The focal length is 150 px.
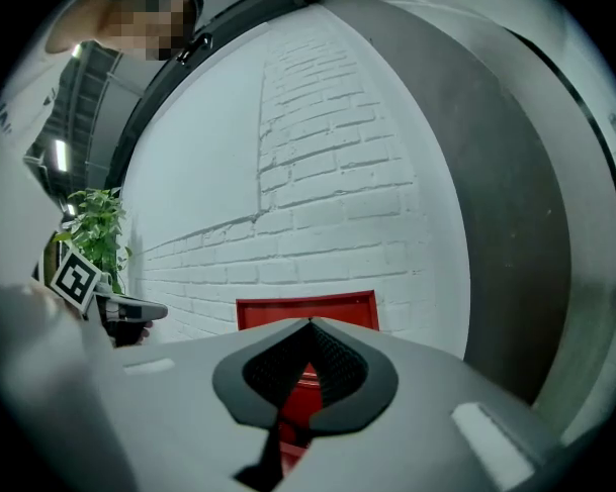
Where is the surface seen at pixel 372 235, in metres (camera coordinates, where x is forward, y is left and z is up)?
(0.302, -0.134, 0.021)

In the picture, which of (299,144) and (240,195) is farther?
(240,195)

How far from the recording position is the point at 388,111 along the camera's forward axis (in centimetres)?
28.6

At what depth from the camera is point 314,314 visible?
33.6cm

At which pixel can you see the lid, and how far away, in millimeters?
(306, 309), 343 millimeters

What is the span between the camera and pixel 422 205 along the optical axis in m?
0.267

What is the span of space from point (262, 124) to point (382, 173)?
0.413 meters

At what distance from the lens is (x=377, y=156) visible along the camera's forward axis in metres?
0.300

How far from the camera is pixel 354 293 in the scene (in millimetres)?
309

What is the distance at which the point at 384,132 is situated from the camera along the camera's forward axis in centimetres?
29.3

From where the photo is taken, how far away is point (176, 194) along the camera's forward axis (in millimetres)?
577

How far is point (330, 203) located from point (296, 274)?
18.2 cm

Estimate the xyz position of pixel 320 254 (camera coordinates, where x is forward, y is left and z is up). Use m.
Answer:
(0.340, -0.027, -0.018)

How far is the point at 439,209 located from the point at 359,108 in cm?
32.8

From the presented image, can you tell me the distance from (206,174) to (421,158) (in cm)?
67.9

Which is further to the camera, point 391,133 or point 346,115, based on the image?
point 346,115

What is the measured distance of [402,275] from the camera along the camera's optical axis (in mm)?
279

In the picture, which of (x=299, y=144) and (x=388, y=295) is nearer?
(x=388, y=295)
